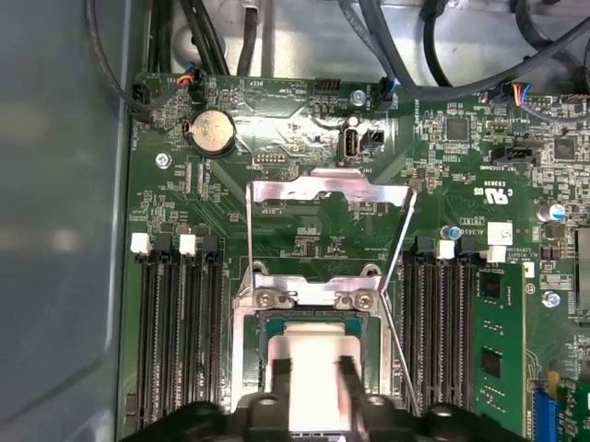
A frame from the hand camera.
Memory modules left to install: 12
> From the camera, how far is the silvery cpu cover at <334, 181>? Use metres. Answer in JSON.
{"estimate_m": 0.127}
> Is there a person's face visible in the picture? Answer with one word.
No
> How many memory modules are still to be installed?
12 memory modules
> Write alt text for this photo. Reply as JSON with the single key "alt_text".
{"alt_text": "Top-down view of a green computer motherboard with an open processor socket frame, memory slots and a blurry dark gripper at the bottom"}
> Judging from the image, how far is pixel <152, 284> from pixel <91, 140>? Use metres. Answer in JSON.
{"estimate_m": 0.068}
> Determine whether pixel <274, 291> is positioned at a distance of less than 0.3 meters from the camera. Answer in JSON.
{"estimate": true}
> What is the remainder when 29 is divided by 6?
The remainder is 5
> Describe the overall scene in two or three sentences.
The photo looks down into a metal computer case holding a green circuit board. A processor socket with an open metal frame sits in the middle, with memory slots on both sides and dark cables along the top. The dark, blurry tips of a gripper reach in from the bottom edge.
